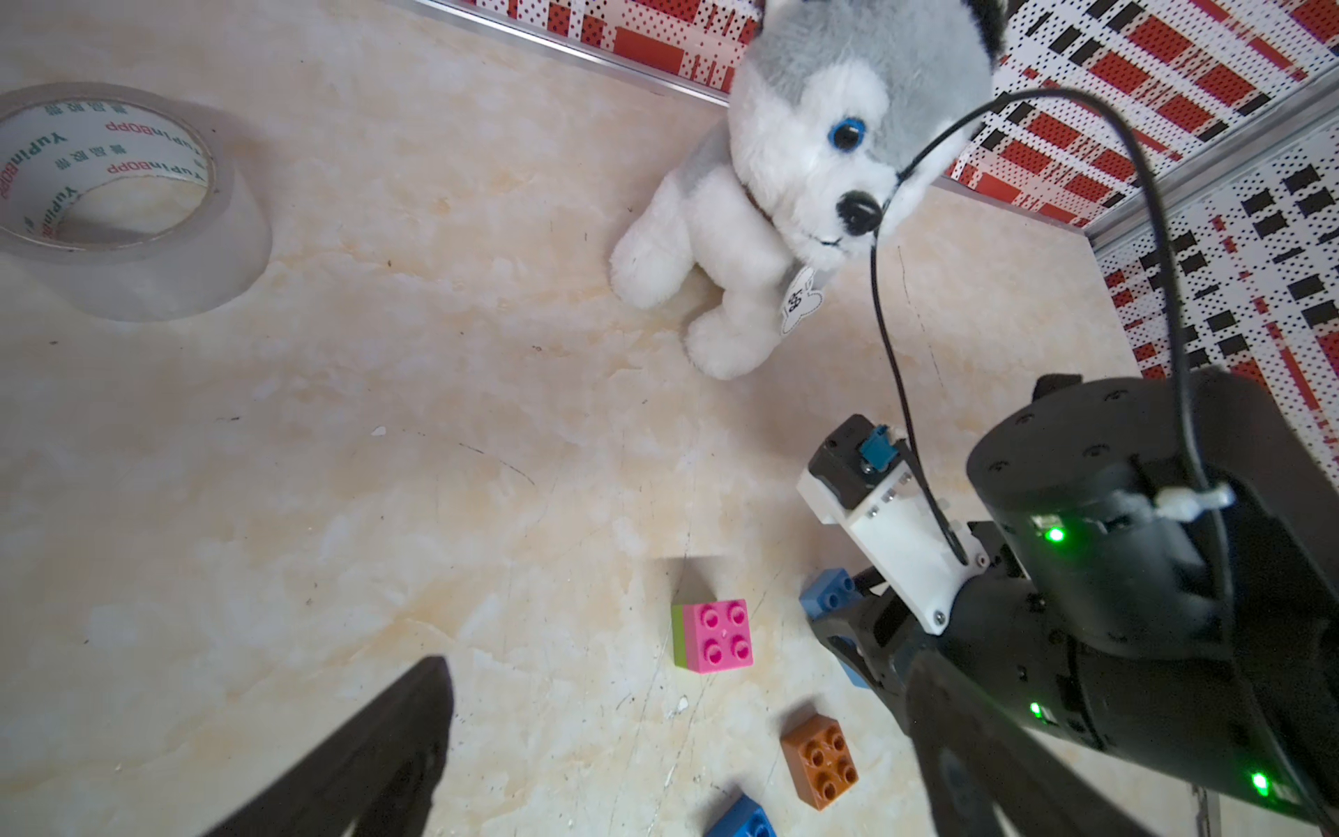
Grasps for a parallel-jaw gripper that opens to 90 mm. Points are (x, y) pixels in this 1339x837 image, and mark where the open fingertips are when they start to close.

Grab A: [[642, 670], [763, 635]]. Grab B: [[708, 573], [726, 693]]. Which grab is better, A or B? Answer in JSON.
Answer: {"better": "B", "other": "blocked"}

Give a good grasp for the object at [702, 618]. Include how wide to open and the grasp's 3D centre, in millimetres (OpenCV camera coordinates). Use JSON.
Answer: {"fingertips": [[700, 561], [709, 709]], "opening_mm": 74, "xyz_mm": [16, 119, 274]}

